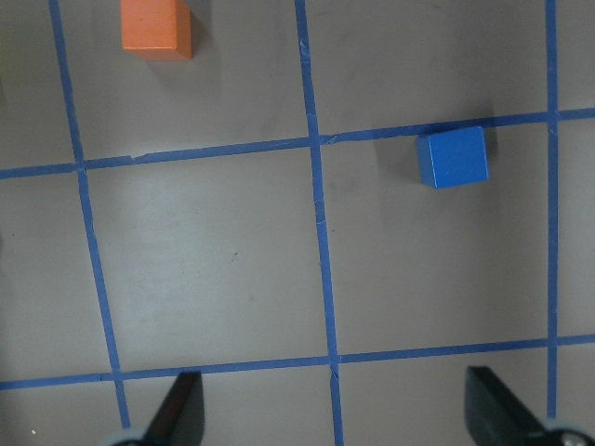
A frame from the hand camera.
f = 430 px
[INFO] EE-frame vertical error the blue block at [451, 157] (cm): up 9.6
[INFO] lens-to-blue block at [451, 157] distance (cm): 38.7
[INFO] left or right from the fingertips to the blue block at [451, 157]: right
